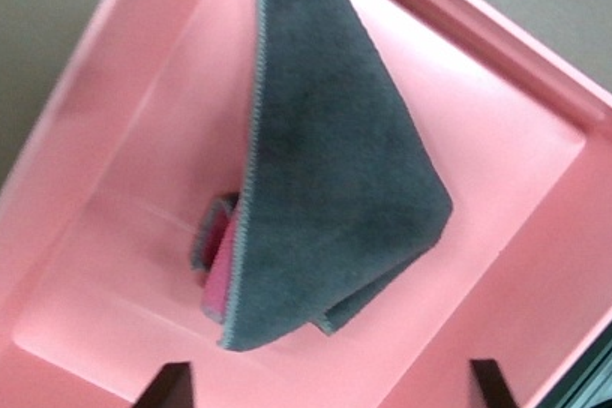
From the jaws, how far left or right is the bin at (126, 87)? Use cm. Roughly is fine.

From here, 11 centimetres left.

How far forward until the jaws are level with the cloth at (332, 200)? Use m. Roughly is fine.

0.15 metres more.

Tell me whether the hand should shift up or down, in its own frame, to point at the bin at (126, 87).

It's up.

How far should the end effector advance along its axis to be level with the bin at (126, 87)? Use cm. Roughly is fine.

Looks like 13 centimetres.

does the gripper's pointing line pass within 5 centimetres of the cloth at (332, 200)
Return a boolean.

true

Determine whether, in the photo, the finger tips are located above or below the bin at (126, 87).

In the photo, the finger tips are below the bin at (126, 87).

